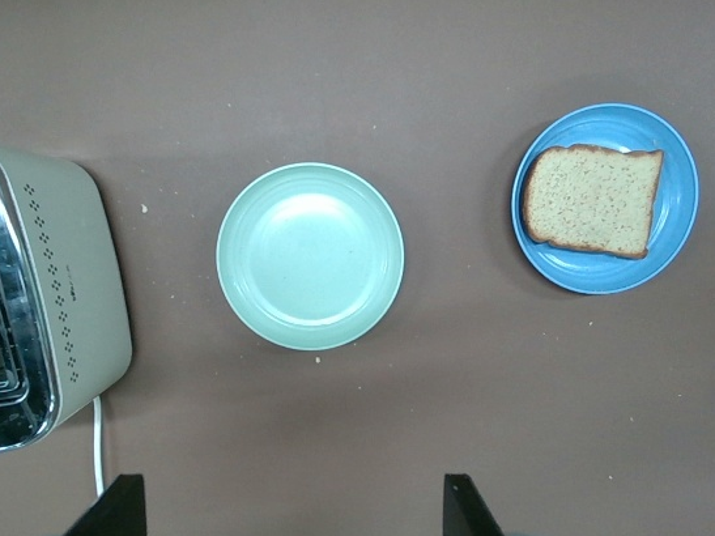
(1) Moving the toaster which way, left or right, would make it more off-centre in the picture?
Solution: Left.
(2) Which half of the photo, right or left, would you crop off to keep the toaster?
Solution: Right.
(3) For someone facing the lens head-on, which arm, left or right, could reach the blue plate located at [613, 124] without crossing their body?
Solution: Left.
